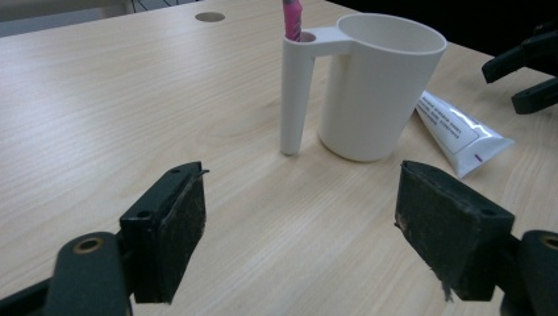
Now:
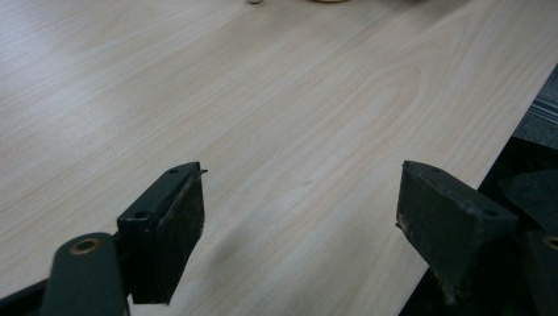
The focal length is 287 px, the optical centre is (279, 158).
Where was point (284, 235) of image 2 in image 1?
out of view
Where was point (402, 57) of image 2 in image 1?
hidden
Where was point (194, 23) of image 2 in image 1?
[231, 172]
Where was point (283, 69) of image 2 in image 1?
[321, 242]
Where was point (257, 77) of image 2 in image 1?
[296, 250]
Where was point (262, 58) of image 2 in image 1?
[299, 226]
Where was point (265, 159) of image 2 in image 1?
out of view
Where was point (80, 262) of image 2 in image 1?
on the gripper
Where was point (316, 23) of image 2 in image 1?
[347, 185]
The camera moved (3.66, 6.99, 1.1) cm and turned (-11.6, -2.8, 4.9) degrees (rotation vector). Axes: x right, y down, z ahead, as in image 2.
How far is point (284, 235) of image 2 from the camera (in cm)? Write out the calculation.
Match in image 1: out of view, so can't triangulate
Depth: about 12.0 cm
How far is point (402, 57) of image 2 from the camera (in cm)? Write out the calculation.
Match in image 1: hidden, so can't triangulate
Depth: about 18.4 cm
